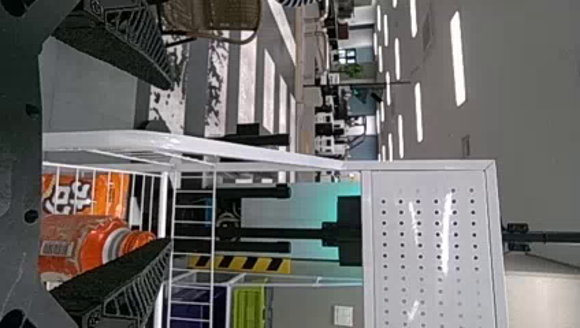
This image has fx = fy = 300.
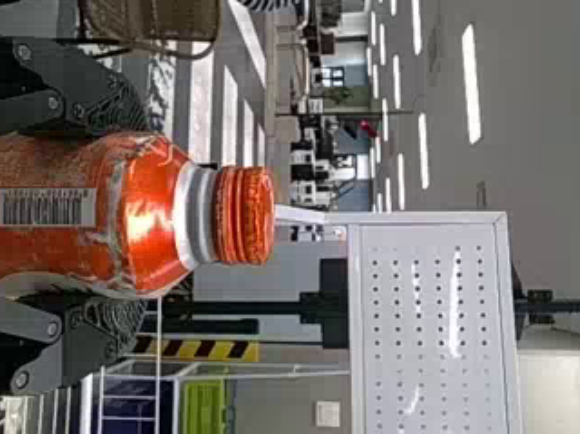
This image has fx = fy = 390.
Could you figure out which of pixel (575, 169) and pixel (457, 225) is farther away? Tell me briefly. Probably pixel (575, 169).
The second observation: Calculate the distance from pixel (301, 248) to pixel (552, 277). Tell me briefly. Looks like 1.86 m.
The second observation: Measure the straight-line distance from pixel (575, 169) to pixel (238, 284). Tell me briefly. Around 2.22 m, point to point.
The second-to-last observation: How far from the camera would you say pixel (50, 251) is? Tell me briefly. Maybe 0.26 m.
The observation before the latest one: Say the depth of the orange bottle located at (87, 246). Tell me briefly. That's 0.26 m.
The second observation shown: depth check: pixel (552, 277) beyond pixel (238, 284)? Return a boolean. true
